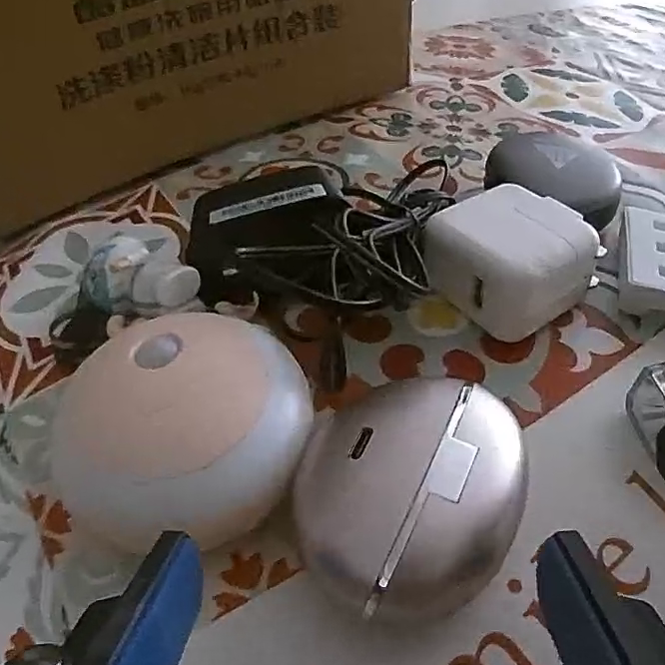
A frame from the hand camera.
If the black adapter were pushed to the metallic rose-gold dome gadget, would it move closer to the viewer or farther from the viewer?
a. farther b. closer
-> b. closer
right or left: where does the cardboard box at <157, 16> have to go to get to the metallic rose-gold dome gadget?
a. right b. left
-> a. right
In which direction, left or right, would the white cube charger need to slide to be horizontally centred in this wrist-camera image?
a. right b. left
-> b. left
With respect to the cardboard box at <157, 16>, what is the relative position of the black adapter at <267, 226> along the camera's left/right, up/down and forward/back axes?
a. 2.2 inches left, 4.0 inches down and 1.0 inches back b. 2.2 inches left, 4.0 inches up and 1.0 inches back c. 2.2 inches right, 4.0 inches up and 1.0 inches back d. 2.2 inches right, 4.0 inches down and 1.0 inches back
-> d. 2.2 inches right, 4.0 inches down and 1.0 inches back
Is the metallic rose-gold dome gadget broader than 0.9 inches?
a. Yes b. No
-> a. Yes
Relative to the black adapter, is the dark round case at <553, 176> on the left or the right in the image?
a. right b. left
-> a. right
